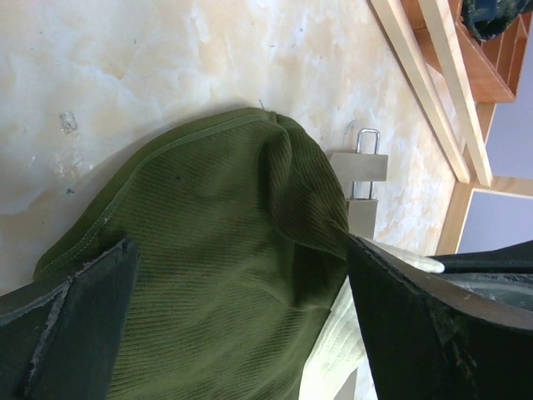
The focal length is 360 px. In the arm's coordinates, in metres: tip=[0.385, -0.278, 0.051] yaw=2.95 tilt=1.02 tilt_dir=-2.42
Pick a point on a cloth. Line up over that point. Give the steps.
Cloth: pixel (223, 197)
Where the gripper would land: (196, 235)
Offset right in the picture ≈ 0.017 m
Offset up in the picture ≈ 0.017 m
Picture right, in the arm's axes = (cos(yaw), sin(yaw)) = (cos(2.95), sin(2.95)) = (-0.982, 0.190)
Picture up, in the arm's axes = (-sin(yaw), cos(yaw)) = (-0.190, -0.982)
Move = offset right × picture right + offset up × picture up = 0.017 × (-0.982, 0.190) + 0.017 × (-0.190, -0.982) = (-0.020, -0.013) m
New position = tip + move = (0.385, -0.278) + (-0.020, -0.013) = (0.365, -0.291) m
Distance to move = √((-0.020)² + (-0.013)²) = 0.024 m
Lined up before the move (within 0.02 m)? 0.024 ≥ 0.02, so no
